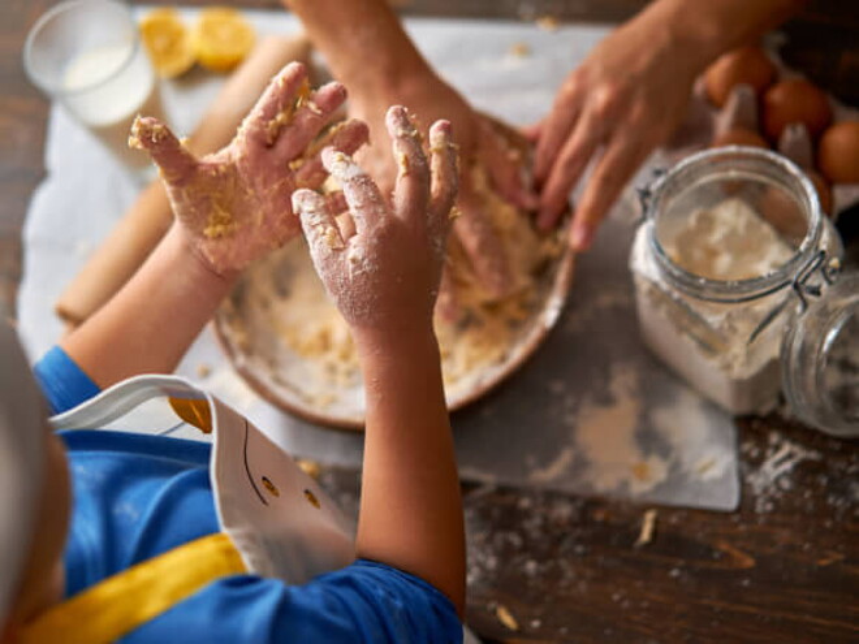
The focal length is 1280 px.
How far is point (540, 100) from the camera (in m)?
1.037
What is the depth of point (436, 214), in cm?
71.5
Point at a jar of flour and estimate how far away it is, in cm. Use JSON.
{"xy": [747, 288], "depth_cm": 78.2}
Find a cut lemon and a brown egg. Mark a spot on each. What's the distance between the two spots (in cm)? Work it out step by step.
Cut lemon: pixel (167, 42), depth: about 108.4 cm
Brown egg: pixel (738, 73), depth: about 92.9 cm
Gap in the image plane: about 45.1 cm
Depth gap = 108.4 - 92.9 = 15.5 cm
Distance = sqrt(gap in the image plane^2 + depth gap^2) = sqrt(45.1^2 + 15.5^2) = 47.7 cm
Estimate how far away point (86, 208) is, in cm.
103.7
